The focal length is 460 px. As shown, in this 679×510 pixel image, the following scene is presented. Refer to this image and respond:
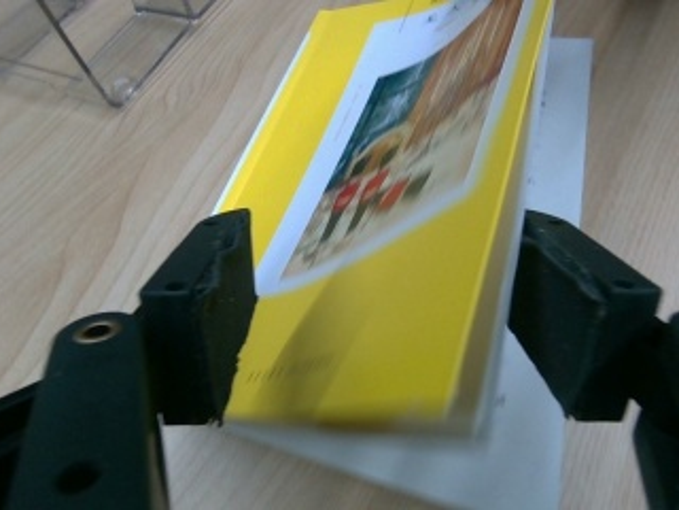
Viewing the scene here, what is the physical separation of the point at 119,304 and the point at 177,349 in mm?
137

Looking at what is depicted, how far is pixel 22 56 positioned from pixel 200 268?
30.7 cm

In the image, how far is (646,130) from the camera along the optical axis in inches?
8.04

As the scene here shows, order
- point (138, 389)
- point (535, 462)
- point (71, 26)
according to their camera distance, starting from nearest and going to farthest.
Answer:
point (138, 389)
point (535, 462)
point (71, 26)

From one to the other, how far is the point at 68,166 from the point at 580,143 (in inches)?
9.92

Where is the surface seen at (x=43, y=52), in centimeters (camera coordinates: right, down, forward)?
(-18.9, -13.0, 29.6)

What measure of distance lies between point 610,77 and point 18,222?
11.77 inches

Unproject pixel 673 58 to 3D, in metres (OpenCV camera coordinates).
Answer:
(0.167, -0.098, 0.225)

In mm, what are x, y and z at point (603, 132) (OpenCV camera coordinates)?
(121, -56, 207)

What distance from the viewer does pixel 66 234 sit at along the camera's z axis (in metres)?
0.22

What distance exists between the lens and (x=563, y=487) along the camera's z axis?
141 mm

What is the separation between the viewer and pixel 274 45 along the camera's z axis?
27.0cm

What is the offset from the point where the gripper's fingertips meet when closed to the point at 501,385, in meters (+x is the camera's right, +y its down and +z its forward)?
(0.044, 0.043, 0.047)

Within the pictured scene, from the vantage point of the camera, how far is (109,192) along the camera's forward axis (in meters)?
0.23

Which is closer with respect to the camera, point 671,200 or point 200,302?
point 200,302

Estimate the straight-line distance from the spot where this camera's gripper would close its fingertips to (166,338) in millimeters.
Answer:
55

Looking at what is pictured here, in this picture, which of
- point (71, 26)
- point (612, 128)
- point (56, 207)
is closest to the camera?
point (612, 128)

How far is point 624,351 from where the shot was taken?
74 millimetres

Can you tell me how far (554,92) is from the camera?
22.2 cm

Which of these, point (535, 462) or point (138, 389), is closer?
point (138, 389)

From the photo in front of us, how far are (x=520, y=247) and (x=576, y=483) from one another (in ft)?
0.30

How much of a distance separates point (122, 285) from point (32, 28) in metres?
0.23

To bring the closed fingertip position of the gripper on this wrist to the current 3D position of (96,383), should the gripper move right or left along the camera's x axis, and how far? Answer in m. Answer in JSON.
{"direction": "left", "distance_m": 0.044}

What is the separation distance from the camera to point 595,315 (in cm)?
7.3

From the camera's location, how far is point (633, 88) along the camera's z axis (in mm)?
218

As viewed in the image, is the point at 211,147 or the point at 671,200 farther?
the point at 211,147

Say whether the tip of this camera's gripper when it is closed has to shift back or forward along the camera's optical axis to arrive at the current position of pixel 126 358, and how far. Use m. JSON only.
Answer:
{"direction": "back", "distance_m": 0.045}
